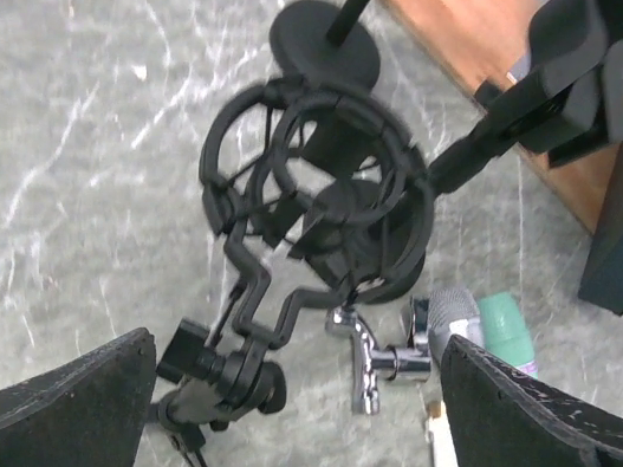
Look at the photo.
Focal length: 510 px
Prompt: The silver mic within 0.11 m of the fingers' ends?
1) No
2) Yes
Response: 1

